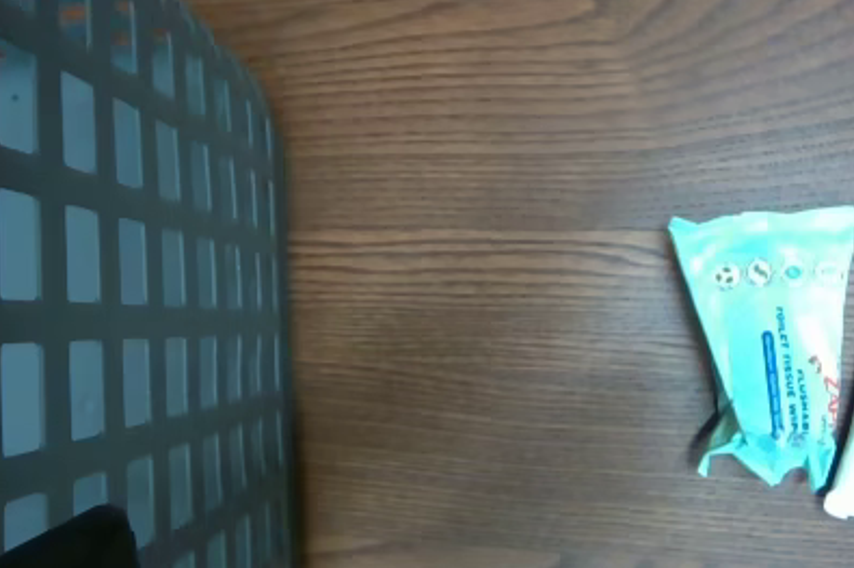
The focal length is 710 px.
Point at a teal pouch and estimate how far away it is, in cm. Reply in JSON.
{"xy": [762, 260], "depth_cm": 31.5}
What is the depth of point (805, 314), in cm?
31.0
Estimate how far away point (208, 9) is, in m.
0.391
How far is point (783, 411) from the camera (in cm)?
30.4
